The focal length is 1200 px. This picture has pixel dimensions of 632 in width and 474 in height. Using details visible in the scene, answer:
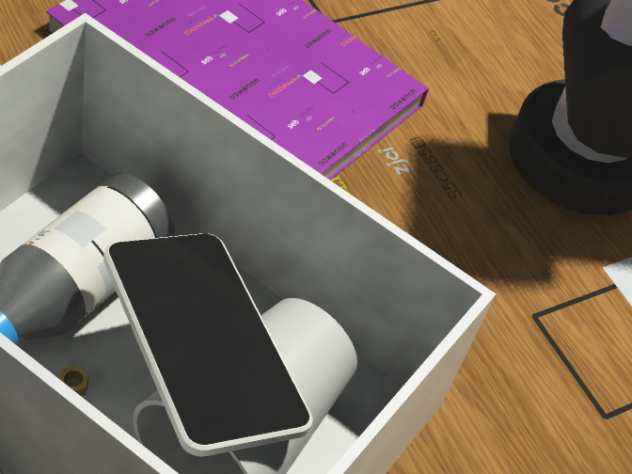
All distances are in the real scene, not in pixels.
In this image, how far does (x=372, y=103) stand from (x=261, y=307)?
7.63 inches

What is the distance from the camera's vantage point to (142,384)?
708mm

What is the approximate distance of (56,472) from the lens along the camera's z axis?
0.62 metres

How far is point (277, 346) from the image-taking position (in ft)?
2.12

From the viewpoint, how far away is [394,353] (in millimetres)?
725

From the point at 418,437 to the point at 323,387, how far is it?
9.7 centimetres

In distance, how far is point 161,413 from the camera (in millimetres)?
661

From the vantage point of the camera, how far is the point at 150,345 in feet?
2.03

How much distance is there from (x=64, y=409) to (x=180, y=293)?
0.11 m

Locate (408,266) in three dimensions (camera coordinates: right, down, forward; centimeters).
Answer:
(5.2, 1.7, 66.9)

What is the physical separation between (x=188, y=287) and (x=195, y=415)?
0.292 feet

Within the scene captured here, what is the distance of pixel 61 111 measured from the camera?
759mm

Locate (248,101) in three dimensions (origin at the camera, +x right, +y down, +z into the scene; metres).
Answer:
(-0.047, -0.096, 0.847)

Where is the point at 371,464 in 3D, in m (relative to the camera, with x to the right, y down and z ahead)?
(0.029, 0.119, 0.624)

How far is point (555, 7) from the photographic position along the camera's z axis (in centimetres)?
100.7

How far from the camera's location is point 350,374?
679 millimetres

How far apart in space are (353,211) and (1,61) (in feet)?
1.07

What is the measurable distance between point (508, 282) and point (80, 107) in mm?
306
